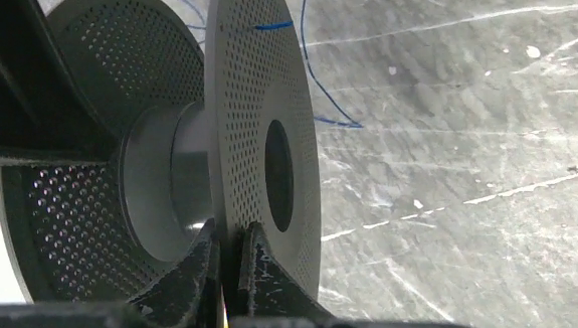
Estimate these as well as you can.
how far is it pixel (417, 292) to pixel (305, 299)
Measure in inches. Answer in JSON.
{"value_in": 13.8}
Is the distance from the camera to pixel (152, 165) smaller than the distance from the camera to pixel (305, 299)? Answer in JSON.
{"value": false}
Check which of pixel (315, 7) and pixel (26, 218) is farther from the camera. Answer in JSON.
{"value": "pixel (315, 7)"}
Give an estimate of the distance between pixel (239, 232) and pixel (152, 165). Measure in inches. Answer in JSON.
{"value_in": 2.6}
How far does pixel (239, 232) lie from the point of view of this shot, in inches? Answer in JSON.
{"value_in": 5.1}
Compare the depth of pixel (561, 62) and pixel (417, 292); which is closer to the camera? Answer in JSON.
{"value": "pixel (561, 62)"}
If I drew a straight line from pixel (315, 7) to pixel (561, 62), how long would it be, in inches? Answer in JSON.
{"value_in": 7.2}
